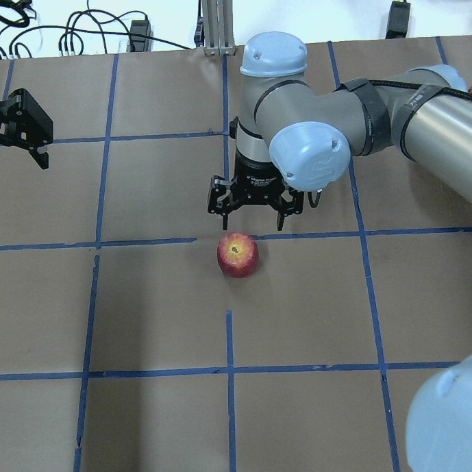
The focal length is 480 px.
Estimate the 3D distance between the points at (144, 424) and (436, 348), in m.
0.487
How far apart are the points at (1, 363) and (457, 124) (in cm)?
75.7
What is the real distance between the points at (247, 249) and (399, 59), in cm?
58.8
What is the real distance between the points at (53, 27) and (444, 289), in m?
1.121
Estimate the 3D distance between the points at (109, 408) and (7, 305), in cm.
26.9
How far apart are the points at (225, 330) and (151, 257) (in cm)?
19.1
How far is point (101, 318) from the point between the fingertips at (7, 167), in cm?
35.4
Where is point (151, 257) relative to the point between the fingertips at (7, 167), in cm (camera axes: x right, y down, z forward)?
12.4, 11.3, 31.6
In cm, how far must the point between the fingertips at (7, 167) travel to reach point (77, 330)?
35.8
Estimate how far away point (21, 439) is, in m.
0.761
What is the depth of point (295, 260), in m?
0.861
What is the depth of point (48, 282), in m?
0.867
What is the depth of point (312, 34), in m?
1.178
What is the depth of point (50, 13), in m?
1.279
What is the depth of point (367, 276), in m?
0.839
